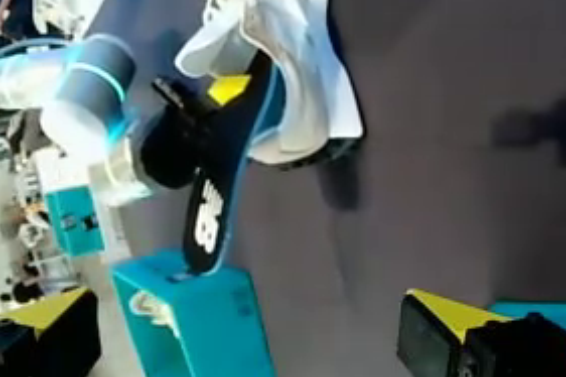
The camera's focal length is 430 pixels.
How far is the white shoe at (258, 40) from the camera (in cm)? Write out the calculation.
Physical span ≈ 15.4 cm
Edges: (175, 62), (328, 23)
Span in pixels = √((328 − 175)² + (62 − 23)²) = 158 px
Depth = focal length × physical span ÷ span in pixels = 430 × 15.4 ÷ 158 = 41.9 cm
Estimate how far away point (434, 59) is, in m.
0.333
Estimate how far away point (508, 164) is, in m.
0.291
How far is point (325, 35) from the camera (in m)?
0.413
